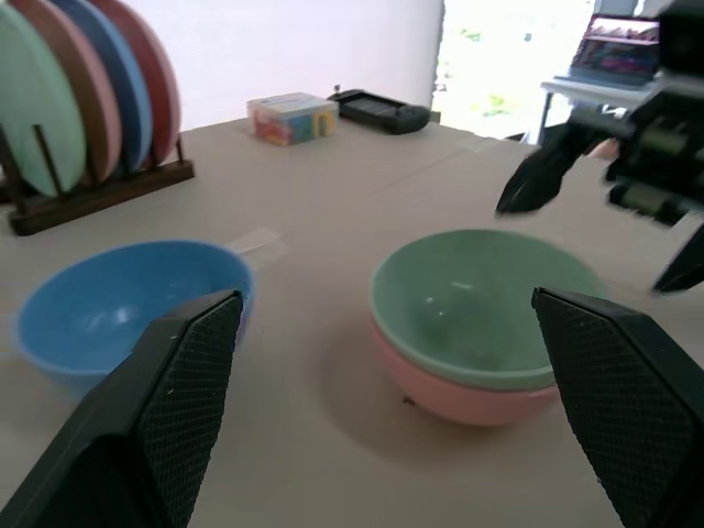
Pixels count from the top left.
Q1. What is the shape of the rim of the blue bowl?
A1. The rim of the blue bowl is circular.

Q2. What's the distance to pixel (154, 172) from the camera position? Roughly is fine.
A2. Looks like 52 cm.

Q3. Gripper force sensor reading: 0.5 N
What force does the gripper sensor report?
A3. The gripper sensor reports a force of 0.5 N.

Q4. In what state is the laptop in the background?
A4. The laptop is open.

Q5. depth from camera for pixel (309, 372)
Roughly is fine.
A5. Pixel (309, 372) sits about 27 cm away.

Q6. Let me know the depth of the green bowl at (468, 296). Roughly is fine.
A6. Close to 30 cm.

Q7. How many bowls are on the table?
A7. Three bowls

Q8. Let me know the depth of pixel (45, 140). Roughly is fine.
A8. I'd say 42 cm.

